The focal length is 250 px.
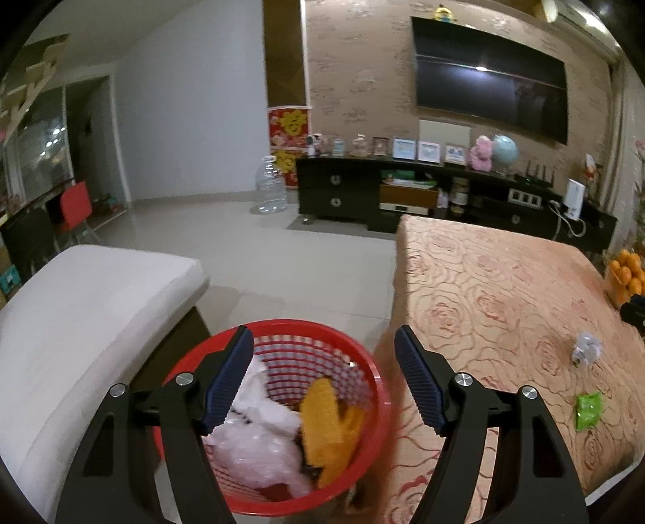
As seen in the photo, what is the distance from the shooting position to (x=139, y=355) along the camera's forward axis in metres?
0.32

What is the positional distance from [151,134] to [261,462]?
3136mm

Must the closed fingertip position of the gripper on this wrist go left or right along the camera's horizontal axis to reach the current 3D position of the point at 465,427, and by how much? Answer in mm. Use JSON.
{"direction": "right", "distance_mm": 39}

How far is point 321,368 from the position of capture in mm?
274

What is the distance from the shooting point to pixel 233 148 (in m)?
1.93

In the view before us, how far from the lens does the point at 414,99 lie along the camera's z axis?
1.34m

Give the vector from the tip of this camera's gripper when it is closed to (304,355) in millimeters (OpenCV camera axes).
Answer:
(-21, 67, 149)

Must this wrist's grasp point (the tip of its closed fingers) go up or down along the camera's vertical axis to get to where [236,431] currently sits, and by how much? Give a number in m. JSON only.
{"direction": "down", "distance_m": 0.118}

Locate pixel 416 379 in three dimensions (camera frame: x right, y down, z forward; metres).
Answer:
(0.036, 0.042, 0.084)

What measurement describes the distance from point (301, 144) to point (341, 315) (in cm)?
139.6

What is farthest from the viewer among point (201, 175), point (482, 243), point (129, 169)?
point (129, 169)

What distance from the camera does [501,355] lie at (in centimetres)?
26.8

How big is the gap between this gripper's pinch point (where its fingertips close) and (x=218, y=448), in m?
0.17

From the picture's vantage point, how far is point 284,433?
20.8cm

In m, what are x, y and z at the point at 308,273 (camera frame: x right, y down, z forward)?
(-0.068, 0.023, 1.178)

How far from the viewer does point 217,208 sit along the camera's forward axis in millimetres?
2081

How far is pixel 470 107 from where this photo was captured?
1.16 metres

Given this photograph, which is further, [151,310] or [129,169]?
[129,169]

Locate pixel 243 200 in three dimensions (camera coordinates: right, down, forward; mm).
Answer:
(-738, -626, 2175)

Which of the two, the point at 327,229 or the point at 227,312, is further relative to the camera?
the point at 327,229

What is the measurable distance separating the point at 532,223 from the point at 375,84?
4.490ft

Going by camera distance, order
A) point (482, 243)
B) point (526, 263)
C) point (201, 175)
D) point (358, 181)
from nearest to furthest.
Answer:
point (526, 263) → point (482, 243) → point (358, 181) → point (201, 175)

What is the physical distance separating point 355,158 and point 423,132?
0.62m

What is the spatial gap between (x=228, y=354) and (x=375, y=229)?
1.50 metres

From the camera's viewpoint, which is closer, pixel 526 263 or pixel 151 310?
pixel 151 310

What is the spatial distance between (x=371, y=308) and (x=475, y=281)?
574 millimetres

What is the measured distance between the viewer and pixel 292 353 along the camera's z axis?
282 millimetres
